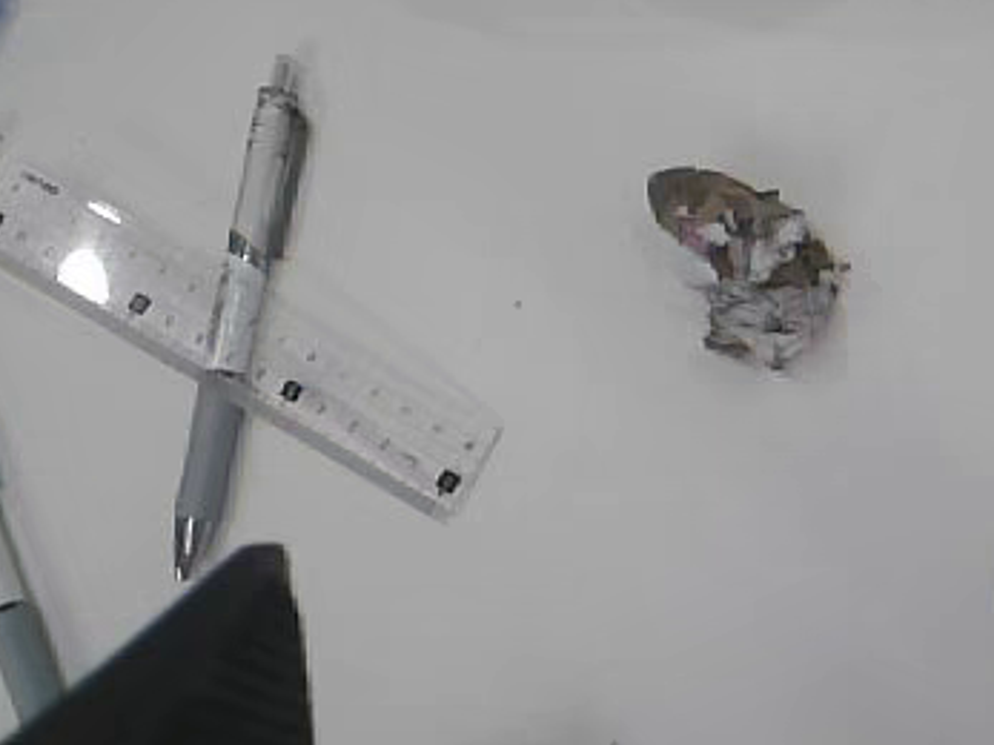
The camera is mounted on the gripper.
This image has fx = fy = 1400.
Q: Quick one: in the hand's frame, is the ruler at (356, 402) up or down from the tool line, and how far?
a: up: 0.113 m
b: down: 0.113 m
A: b: down: 0.113 m
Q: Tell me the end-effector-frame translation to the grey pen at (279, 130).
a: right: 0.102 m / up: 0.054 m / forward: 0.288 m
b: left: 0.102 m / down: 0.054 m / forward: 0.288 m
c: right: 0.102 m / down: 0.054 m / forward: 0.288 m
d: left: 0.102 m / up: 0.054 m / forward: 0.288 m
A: b: left: 0.102 m / down: 0.054 m / forward: 0.288 m
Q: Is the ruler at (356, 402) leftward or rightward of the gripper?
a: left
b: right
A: a: left
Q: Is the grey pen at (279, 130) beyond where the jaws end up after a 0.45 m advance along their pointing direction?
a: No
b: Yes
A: a: No
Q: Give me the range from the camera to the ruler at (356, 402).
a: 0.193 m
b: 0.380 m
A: b: 0.380 m
